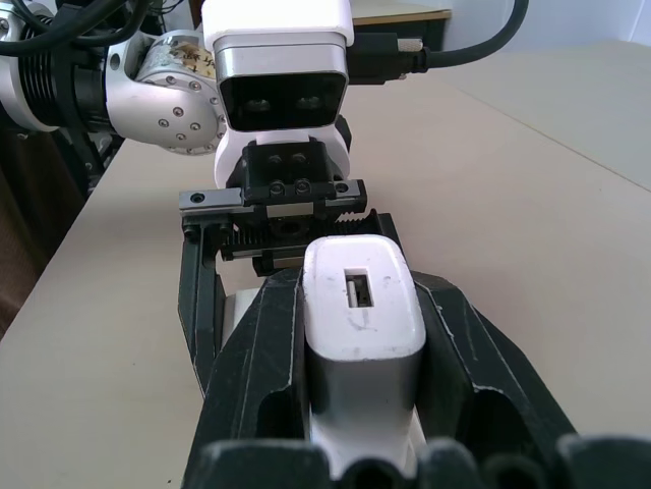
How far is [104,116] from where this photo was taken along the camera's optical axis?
23.3 centimetres

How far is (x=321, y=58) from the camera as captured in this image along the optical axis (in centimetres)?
12.0

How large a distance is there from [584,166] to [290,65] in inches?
12.74

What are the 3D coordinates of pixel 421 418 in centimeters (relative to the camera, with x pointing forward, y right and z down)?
(7.5, 1.9, 3.2)

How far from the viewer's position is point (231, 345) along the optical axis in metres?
0.07

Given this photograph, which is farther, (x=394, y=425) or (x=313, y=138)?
(x=313, y=138)

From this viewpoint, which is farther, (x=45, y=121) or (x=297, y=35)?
(x=45, y=121)

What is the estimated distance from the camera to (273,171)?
0.16m

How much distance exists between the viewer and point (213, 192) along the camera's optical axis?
160mm

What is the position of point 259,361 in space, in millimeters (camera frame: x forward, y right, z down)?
(61, -9, 18)

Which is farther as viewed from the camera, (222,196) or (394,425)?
(222,196)

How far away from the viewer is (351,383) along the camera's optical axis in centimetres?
7.2

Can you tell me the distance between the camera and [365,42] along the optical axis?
0.461ft

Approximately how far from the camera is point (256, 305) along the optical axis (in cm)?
7.5

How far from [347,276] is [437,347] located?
0.077 ft

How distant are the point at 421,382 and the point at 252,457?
3.7 centimetres

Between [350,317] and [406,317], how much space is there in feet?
0.03

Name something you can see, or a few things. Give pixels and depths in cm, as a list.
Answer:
- charger [364, 327]: 7.2 cm
